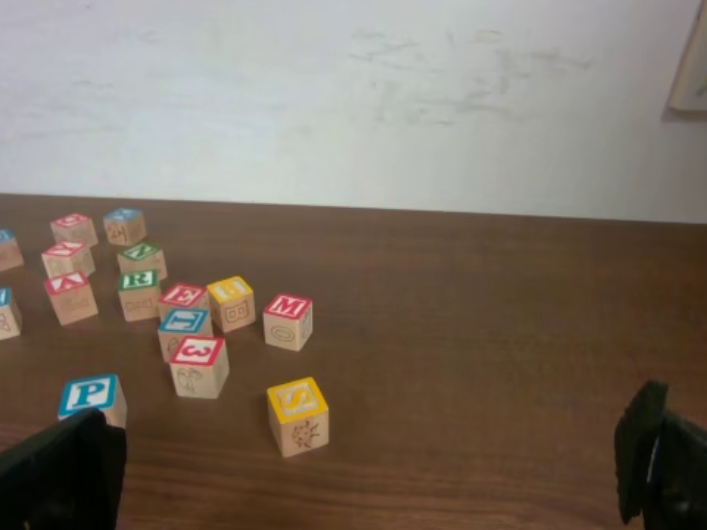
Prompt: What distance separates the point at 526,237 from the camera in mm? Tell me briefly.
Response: About 573 mm.

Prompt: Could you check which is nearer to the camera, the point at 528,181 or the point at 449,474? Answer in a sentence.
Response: Pretty sure it's the point at 449,474.

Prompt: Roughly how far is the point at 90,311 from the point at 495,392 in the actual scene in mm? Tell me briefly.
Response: 340 mm or so.

